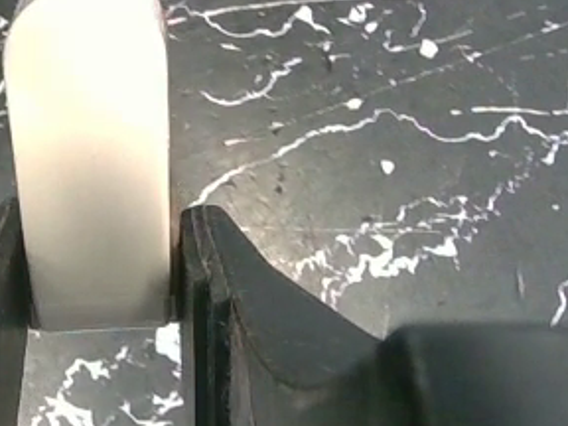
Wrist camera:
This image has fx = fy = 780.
Relative to the camera, is the surface at 133,26 nearer than the surface at 413,16? yes
how about the surface at 70,395, is it farther than 10 cm from the camera yes
Check: the surface at 174,38 nearer than 60 cm to camera? yes
Estimate, in the real 3D scene, the distance from the surface at 70,395 to the surface at 133,26. Measure in centimeters. 21.8 cm
What distance separates the surface at 559,261 from the camera in centimeters? 30.9 cm
How far away from the viewer does the surface at 141,385 sit in centimeters? 28.9 cm
Report the depth value at the surface at 133,409. Measure in centimeters. 28.9 cm
Q: distance between the surface at 174,38 and the surface at 559,261 in centimeters? 16.6 cm
